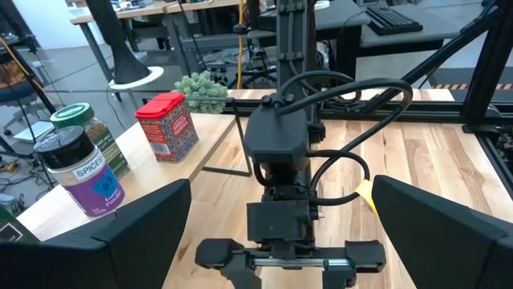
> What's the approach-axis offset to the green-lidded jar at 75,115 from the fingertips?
The green-lidded jar at 75,115 is 7.9in ahead.
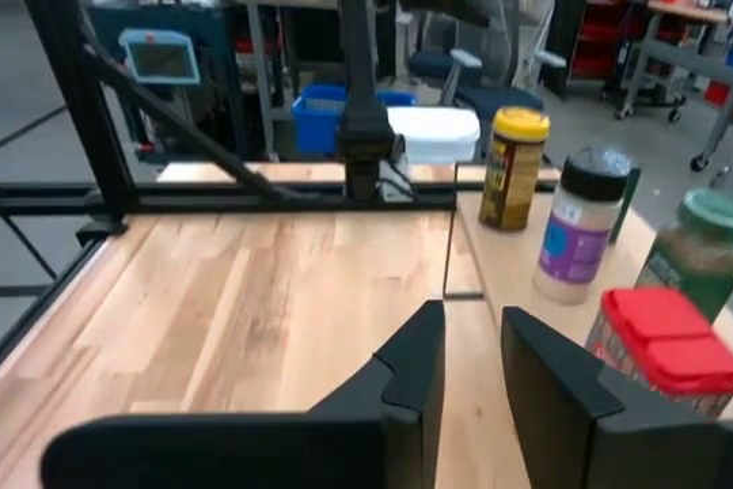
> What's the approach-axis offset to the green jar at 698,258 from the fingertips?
The green jar at 698,258 is 6.0in ahead.
